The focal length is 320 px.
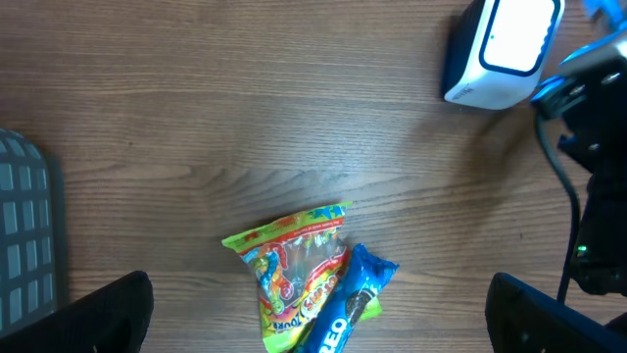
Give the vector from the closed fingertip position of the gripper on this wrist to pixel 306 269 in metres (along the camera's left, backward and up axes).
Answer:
(0.009, -0.240, -0.063)

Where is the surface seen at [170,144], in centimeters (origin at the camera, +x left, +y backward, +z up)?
(17.0, -37.3, 3.9)

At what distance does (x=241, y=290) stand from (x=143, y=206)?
151 millimetres

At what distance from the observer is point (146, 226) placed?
0.37m

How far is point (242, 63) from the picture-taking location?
1.263ft

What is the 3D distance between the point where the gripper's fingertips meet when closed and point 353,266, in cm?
26.0

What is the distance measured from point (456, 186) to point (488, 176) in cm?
4.7

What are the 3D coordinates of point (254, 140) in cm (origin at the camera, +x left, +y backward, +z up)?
(7.4, -38.4, 4.4)

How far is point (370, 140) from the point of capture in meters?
0.40

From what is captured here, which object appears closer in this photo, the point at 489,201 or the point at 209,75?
the point at 209,75

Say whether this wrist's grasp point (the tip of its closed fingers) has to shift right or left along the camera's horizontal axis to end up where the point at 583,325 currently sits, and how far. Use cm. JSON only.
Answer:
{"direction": "right", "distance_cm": 5.4}

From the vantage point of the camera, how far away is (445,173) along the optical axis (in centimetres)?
40.8

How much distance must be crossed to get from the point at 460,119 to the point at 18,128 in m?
0.53

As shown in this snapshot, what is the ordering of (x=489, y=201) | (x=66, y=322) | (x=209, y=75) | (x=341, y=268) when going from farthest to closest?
(x=489, y=201) → (x=209, y=75) → (x=341, y=268) → (x=66, y=322)

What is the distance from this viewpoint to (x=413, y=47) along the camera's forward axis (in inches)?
16.09

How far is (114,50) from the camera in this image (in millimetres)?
370

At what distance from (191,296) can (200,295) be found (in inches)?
0.40

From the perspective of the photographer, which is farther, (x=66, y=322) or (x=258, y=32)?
(x=258, y=32)

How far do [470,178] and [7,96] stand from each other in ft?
1.84

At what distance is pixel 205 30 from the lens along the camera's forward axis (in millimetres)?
382

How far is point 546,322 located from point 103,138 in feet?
1.40

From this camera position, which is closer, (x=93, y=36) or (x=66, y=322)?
(x=66, y=322)

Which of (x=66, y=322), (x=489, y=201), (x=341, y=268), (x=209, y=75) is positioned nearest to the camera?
(x=66, y=322)

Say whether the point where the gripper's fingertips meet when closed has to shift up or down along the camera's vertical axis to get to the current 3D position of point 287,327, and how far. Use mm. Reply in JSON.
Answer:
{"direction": "down", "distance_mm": 129}

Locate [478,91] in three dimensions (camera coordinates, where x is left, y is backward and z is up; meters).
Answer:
(-0.189, -0.366, 0.100)

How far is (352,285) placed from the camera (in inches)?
13.33

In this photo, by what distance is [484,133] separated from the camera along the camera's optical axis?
41.5 centimetres
